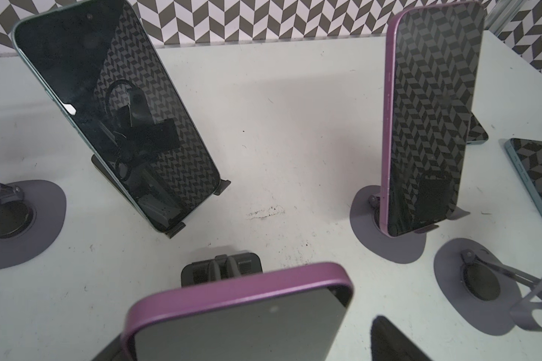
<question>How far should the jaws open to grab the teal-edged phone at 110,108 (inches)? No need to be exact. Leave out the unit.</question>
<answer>3</answer>
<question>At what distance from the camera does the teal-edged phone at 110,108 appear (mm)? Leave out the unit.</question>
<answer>168</answer>
